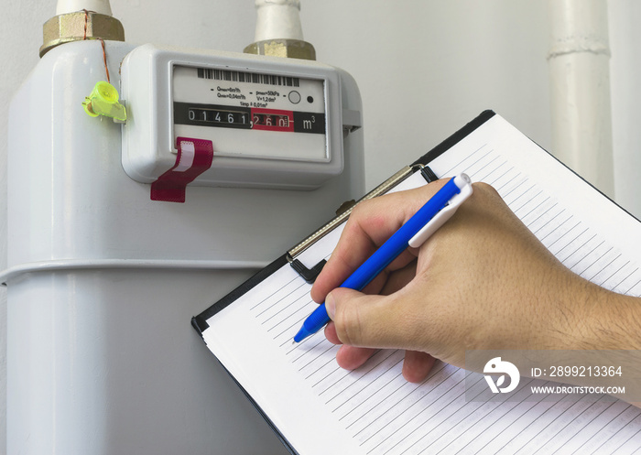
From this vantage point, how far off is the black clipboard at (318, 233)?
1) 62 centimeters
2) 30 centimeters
1) 62 centimeters
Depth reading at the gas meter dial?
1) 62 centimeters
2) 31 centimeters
1) 62 centimeters
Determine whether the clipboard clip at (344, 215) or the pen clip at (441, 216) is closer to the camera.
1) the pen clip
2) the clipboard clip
1) the pen clip
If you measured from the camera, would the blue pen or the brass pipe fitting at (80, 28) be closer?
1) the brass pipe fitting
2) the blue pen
2) the blue pen
